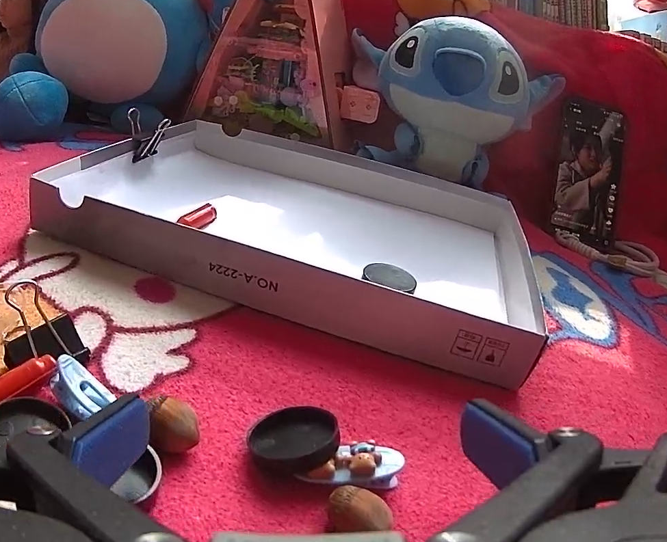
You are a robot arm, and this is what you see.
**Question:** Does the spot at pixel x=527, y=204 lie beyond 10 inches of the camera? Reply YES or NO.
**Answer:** YES

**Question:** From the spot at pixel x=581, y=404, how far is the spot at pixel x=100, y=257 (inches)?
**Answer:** 10.8 inches

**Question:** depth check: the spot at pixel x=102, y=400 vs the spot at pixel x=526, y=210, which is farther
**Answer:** the spot at pixel x=526, y=210

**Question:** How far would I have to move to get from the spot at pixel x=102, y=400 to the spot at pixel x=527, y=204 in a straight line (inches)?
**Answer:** 18.6 inches

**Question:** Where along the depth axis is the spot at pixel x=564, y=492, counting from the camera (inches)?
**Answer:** 2.7 inches

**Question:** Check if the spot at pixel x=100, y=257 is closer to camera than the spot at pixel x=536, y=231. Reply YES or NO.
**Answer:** YES

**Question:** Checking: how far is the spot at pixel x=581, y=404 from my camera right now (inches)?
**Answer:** 9.3 inches

